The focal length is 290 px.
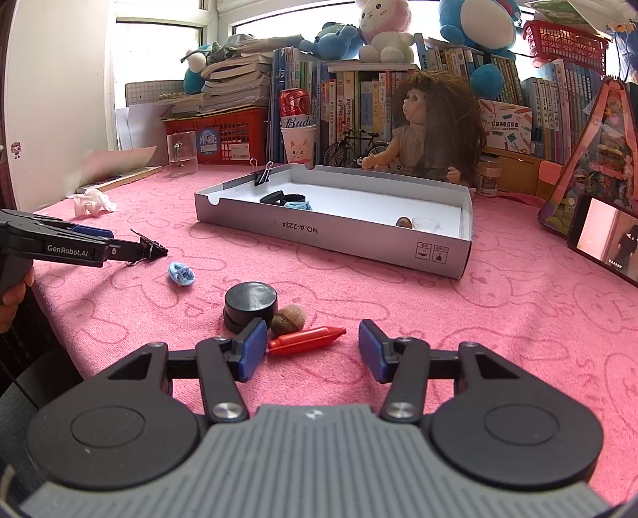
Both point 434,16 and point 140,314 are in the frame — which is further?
point 434,16

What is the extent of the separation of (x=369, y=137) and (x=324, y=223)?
1.448 feet

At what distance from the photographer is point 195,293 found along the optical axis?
0.210m

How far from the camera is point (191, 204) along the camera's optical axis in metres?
0.416

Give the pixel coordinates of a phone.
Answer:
[606, 236]

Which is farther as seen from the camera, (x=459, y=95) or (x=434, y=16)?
(x=434, y=16)

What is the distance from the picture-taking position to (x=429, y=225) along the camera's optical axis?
0.332 metres

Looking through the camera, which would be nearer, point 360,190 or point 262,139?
point 360,190

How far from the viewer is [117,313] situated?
183 millimetres

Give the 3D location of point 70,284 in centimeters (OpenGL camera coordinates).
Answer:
(-23.6, -2.9, -21.3)

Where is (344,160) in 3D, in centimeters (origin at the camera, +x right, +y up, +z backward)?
(6.5, 20.8, -63.8)

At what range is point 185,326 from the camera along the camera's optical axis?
17.7 cm

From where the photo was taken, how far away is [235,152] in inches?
28.62

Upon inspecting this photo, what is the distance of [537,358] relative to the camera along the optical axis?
139 mm

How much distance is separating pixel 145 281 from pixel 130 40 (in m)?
0.882

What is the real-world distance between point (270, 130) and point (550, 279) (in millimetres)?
666

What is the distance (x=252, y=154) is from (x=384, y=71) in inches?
14.78

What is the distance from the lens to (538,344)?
15.0cm
